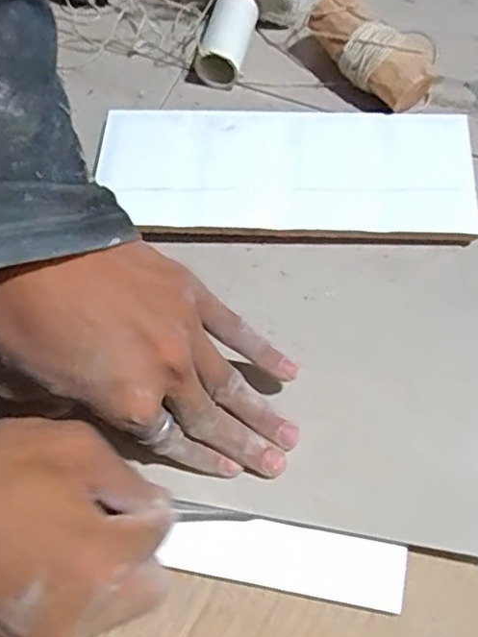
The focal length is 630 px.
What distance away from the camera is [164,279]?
303 millimetres

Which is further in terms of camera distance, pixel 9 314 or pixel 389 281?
pixel 389 281

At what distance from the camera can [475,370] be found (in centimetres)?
37.0

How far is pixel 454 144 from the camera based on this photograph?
0.421m

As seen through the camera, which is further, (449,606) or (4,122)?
(449,606)

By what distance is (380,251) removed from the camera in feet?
1.343

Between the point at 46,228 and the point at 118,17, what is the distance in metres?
0.308

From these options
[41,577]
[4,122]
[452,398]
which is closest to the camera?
[41,577]

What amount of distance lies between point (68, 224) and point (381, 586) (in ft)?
0.771

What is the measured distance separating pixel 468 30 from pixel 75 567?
17.74 inches

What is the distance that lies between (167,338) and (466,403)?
184mm

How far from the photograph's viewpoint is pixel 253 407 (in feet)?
1.088

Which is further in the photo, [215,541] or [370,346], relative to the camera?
[370,346]

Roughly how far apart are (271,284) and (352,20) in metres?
0.194

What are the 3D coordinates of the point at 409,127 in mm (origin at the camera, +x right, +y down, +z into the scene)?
(117, -131, 432)

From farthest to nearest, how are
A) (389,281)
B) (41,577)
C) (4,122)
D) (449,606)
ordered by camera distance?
1. (389,281)
2. (449,606)
3. (4,122)
4. (41,577)

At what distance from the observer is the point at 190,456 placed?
0.334 meters

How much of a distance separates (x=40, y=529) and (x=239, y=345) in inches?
5.35

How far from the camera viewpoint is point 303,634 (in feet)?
1.059

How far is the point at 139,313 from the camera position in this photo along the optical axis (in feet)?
0.946

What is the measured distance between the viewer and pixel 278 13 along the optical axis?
1.551 feet

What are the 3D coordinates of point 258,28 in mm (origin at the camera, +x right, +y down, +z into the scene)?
(15, -222, 491)

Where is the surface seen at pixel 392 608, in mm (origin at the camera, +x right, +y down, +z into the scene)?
(79, 149, 316)
